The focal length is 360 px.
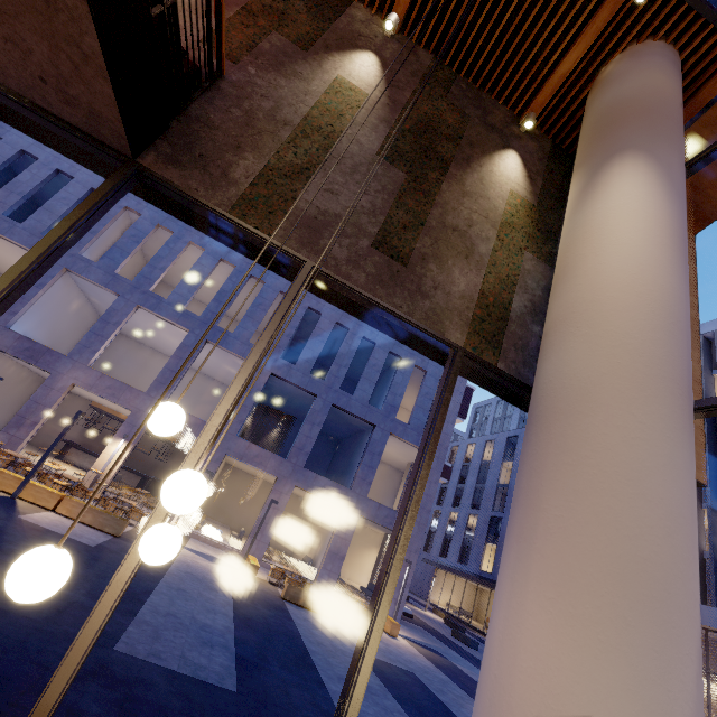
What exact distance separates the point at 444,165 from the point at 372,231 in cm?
184

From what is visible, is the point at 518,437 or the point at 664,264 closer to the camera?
the point at 664,264

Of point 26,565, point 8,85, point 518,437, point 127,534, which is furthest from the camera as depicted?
point 518,437

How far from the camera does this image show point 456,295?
446 centimetres

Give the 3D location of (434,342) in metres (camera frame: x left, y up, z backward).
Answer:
(-0.90, 0.19, -4.26)

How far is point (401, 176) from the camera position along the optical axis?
15.8ft

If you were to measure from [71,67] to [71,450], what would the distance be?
24916 millimetres

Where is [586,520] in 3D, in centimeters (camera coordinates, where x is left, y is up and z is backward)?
(-151, -107, -238)

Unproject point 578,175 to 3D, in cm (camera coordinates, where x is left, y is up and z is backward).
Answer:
(-282, 235, -460)

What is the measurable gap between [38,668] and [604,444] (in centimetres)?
662

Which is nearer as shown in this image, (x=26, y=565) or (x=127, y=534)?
(x=26, y=565)

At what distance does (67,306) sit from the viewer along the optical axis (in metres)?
20.7

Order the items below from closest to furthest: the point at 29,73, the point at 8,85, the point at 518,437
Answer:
the point at 29,73 → the point at 8,85 → the point at 518,437

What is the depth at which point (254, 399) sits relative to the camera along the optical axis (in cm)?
1991

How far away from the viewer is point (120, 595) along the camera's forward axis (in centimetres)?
254

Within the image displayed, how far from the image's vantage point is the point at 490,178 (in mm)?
5426

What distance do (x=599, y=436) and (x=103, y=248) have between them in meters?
25.9

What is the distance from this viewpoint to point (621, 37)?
541cm

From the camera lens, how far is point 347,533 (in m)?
19.3

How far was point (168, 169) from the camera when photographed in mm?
3709

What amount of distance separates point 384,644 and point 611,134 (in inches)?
620

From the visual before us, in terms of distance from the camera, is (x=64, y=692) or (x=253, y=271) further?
(x=253, y=271)

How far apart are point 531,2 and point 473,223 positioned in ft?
12.0
